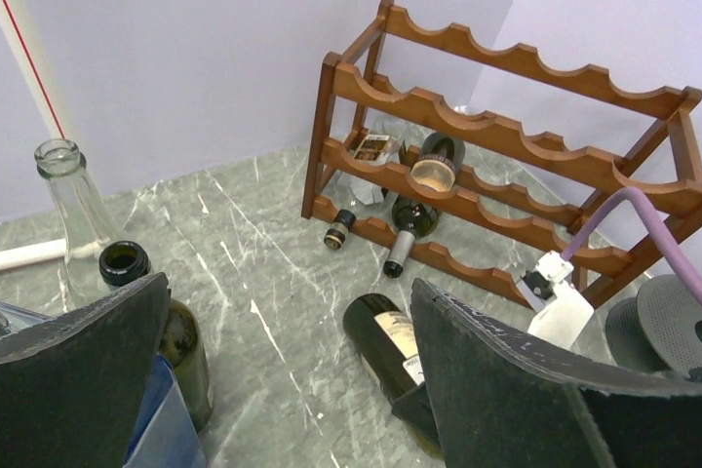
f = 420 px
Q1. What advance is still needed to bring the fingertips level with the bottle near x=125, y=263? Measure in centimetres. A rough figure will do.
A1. 7

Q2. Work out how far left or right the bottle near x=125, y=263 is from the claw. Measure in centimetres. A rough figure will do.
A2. 11 left

